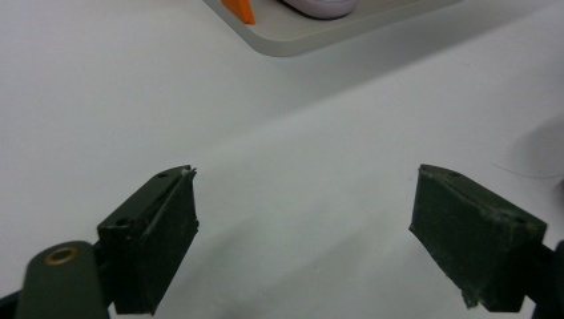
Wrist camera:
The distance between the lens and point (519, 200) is 141 mm.
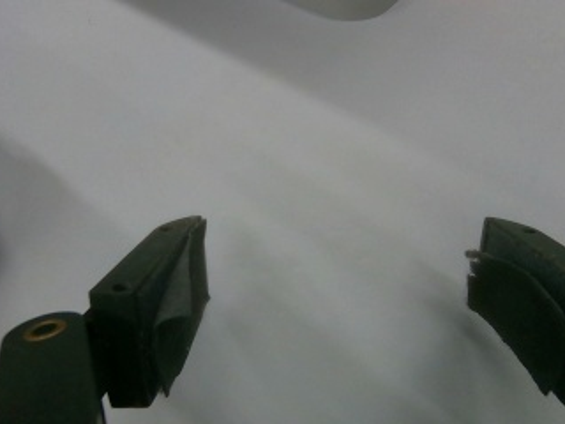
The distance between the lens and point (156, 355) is 67 mm.
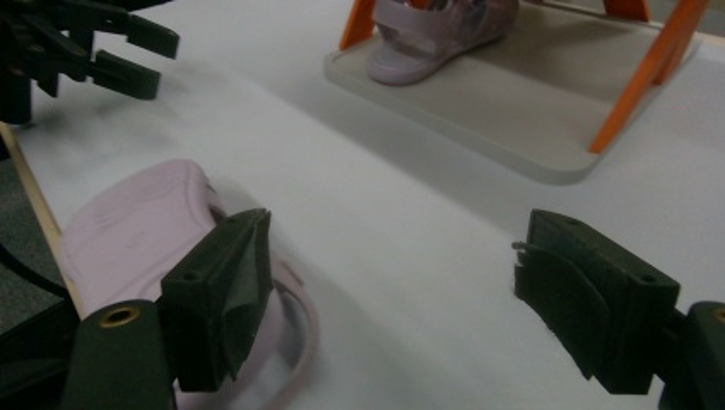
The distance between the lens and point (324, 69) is 341 mm.
